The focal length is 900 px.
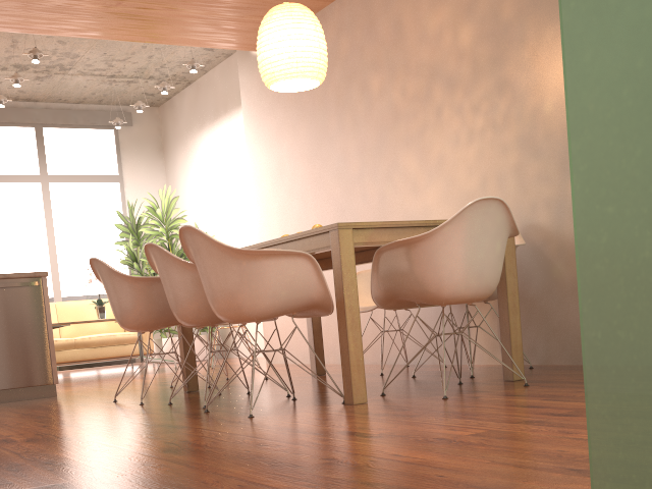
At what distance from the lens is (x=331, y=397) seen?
174 inches

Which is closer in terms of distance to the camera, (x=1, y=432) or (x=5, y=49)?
(x=1, y=432)

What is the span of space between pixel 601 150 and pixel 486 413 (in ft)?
6.05

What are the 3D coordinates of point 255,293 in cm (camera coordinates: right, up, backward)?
(-31, -22, -395)

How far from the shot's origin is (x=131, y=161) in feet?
40.3

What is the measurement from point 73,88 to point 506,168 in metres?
7.15

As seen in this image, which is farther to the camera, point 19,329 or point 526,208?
point 19,329

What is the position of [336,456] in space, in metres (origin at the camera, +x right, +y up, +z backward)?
(0.03, -0.61, -2.54)

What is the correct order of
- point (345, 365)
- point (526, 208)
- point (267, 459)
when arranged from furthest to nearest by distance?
point (526, 208) → point (345, 365) → point (267, 459)

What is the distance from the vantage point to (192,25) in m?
7.53

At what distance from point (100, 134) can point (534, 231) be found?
8.00 meters

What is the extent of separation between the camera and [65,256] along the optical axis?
11672mm

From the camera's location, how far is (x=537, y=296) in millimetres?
5392

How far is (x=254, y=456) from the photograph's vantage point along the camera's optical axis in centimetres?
268

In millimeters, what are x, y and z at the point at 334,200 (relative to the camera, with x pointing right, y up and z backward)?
(70, 346, -7359)

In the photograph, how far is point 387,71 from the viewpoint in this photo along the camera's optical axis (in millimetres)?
6674

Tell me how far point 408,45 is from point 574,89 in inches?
194

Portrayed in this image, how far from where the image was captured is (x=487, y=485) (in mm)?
1949

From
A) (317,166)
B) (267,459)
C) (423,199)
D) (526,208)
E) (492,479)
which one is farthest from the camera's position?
(317,166)

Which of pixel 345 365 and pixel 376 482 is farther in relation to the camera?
pixel 345 365

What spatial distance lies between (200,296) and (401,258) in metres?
1.11

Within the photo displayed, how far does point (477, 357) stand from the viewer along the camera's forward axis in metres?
5.87

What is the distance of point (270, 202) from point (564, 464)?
6.35 m
